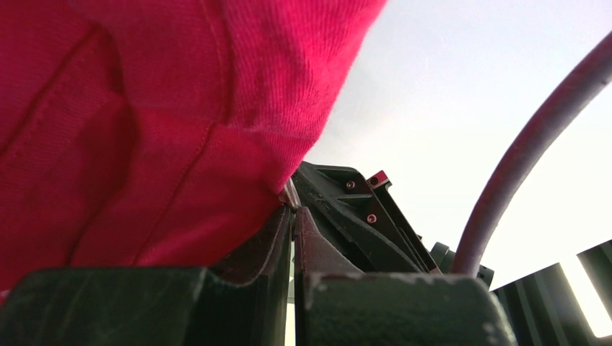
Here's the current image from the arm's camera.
From the viewpoint of this photo, the spot at column 317, row 249 is 0.091 meters away.
Relative to the camera, the spot at column 343, row 188 sits at a depth of 0.225 meters.
Looking through the camera, the spot at column 148, row 333 is about 0.029 meters away.
Checking the spot at column 120, row 318 against the spot at column 270, row 168, the farther from the camera turns out to be the spot at column 270, row 168.
